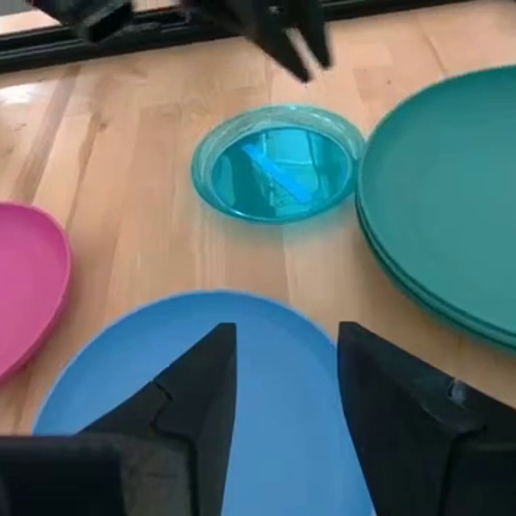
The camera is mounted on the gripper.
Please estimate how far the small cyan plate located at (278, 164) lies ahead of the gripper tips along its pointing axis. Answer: 331 millimetres.
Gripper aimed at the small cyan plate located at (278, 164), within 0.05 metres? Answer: Yes.
